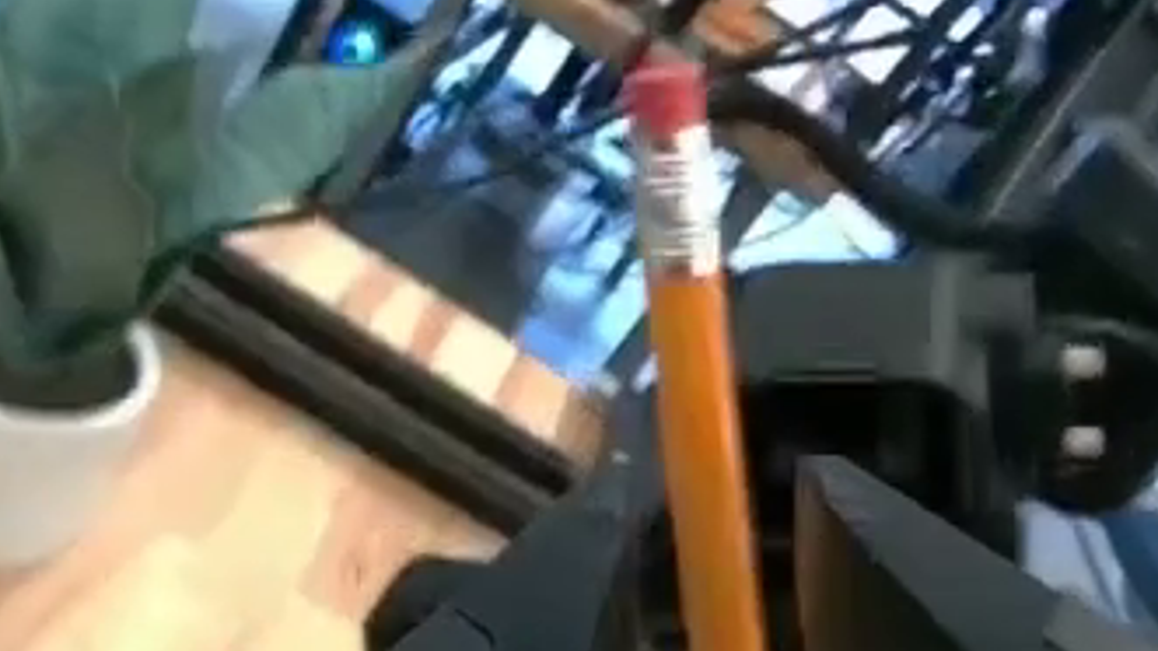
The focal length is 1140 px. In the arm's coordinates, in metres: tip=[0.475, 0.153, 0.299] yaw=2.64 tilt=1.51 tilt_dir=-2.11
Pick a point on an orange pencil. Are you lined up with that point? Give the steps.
Orange pencil: pixel (697, 477)
Where the gripper would land if it went straight down: (710, 512)
Offset right in the picture ≈ -0.001 m
Offset up in the picture ≈ 0.004 m
Picture right, in the arm's axes = (cos(yaw), sin(yaw)) = (cos(2.64), sin(2.64)) = (-0.877, 0.481)
Picture up, in the arm's axes = (-sin(yaw), cos(yaw)) = (-0.481, -0.877)
Move = offset right × picture right + offset up × picture up = -0.001 × (-0.877, 0.481) + 0.004 × (-0.481, -0.877) = (-0.001, -0.004) m
Target = tip + move = (0.475, 0.153) + (-0.001, -0.004) = (0.474, 0.149) m
Length of the move = √((-0.001)² + (-0.004)²) = 0.004 m
Lined up (within 0.02 m)? 0.004 < 0.02, so yes
